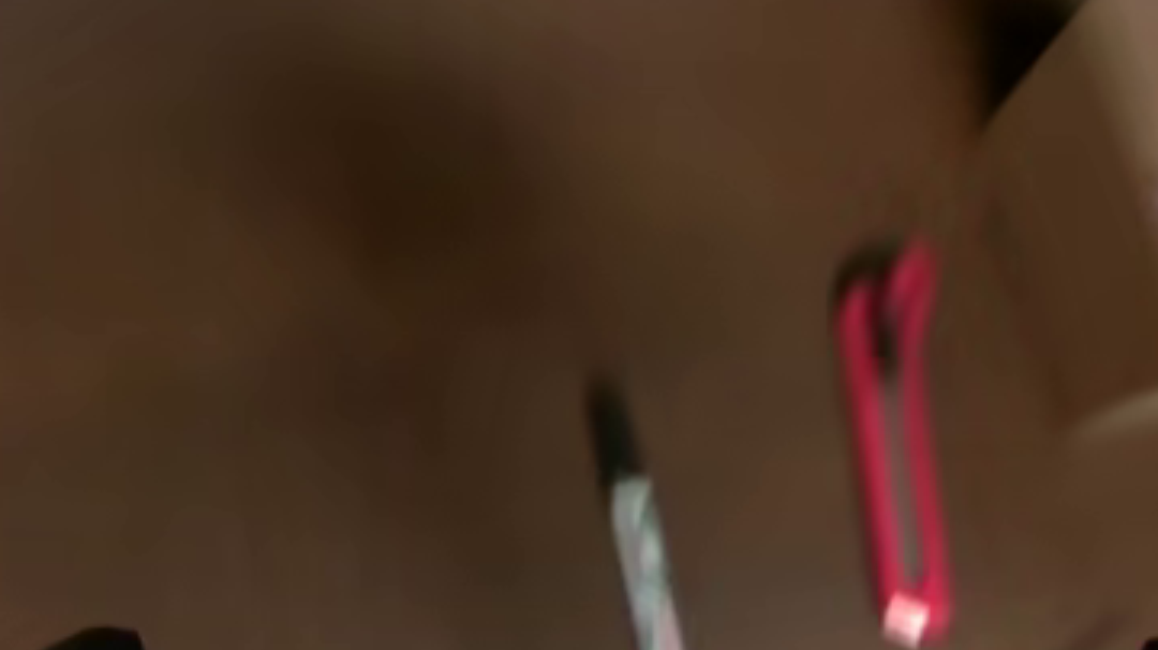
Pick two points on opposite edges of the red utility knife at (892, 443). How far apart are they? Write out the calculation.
True span ≈ 15.5 cm
Edge pixels: (883, 257), (903, 646)
Span in the image = sqrt((903 - 883)^2 + (646 - 257)^2) = 390 px
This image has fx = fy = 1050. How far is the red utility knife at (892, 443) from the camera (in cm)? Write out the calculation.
Distance from the camera = focal length * true span / span in the image = 1050 * 15.5 / 390 = 41.7 cm
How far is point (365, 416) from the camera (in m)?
0.401
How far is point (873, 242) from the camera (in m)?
0.439
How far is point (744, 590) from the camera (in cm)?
38.9
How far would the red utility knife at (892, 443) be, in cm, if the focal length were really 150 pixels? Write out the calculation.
Distance from the camera = focal length * true span / span in the image = 150 * 15.5 / 390 = 6.0 cm
